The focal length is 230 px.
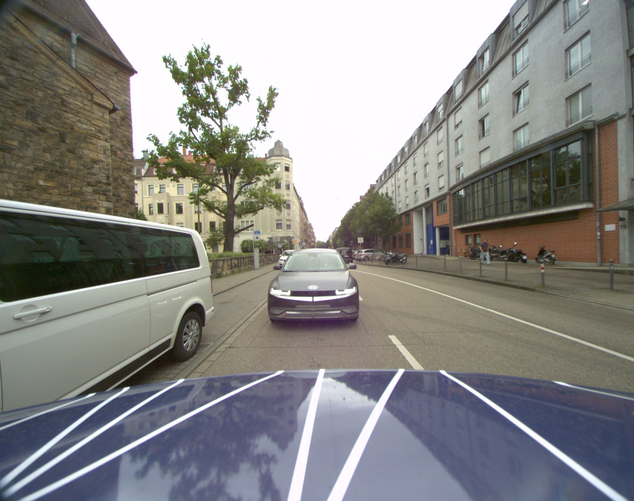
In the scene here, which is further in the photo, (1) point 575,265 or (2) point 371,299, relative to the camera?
(1) point 575,265

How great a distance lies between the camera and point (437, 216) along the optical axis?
28111mm

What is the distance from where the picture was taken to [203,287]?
13.1 feet

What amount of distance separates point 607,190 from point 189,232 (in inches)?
1962

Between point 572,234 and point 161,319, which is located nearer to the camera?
point 161,319

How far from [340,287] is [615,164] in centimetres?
1593

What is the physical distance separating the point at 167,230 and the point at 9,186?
40932mm

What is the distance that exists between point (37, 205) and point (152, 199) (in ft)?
143

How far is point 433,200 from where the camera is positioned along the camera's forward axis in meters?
28.9

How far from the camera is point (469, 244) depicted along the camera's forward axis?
2258cm

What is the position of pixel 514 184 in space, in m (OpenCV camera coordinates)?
(16.21, -5.39, 18.74)

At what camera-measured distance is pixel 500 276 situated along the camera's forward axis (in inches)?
451

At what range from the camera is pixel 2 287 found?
1480mm

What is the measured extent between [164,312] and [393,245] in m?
46.7

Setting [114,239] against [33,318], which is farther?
[114,239]

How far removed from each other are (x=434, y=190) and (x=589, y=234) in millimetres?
18024

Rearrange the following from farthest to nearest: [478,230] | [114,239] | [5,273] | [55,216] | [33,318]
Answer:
[478,230], [55,216], [114,239], [33,318], [5,273]

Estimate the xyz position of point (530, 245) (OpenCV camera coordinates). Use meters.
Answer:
(14.54, -0.31, 15.50)

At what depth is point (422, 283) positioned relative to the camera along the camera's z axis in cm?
1113

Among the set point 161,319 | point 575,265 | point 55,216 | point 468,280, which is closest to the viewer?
point 161,319

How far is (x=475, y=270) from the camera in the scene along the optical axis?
14.4 metres

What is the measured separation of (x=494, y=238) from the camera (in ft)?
61.6

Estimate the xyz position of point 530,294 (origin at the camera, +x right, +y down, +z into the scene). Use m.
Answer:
(7.51, 1.56, 8.02)
